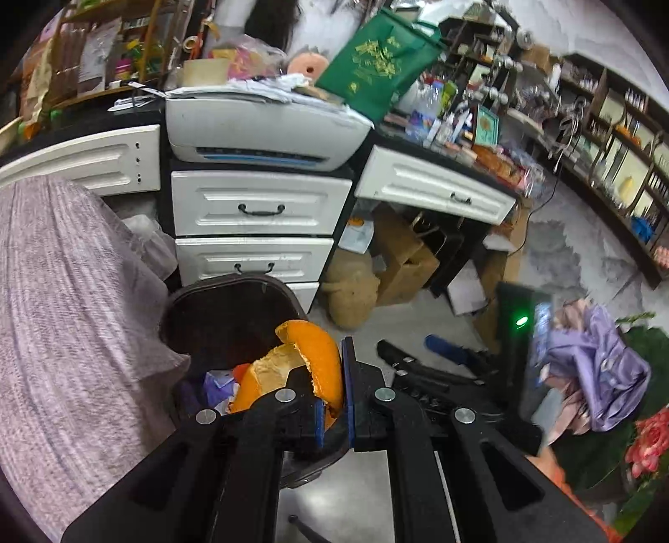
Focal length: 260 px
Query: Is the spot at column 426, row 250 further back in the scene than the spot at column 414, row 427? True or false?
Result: true
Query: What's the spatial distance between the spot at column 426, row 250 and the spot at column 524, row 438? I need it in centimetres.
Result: approx. 109.2 centimeters
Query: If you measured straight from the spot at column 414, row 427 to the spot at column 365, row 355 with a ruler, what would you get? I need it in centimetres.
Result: approx. 95.0 centimeters
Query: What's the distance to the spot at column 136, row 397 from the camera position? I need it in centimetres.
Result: approx. 9.6 centimeters
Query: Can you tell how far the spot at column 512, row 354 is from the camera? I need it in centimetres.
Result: approx. 12.5 centimeters
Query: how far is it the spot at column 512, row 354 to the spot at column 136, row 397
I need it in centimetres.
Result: approx. 21.7 centimeters
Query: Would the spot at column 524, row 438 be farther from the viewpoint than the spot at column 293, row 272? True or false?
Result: false
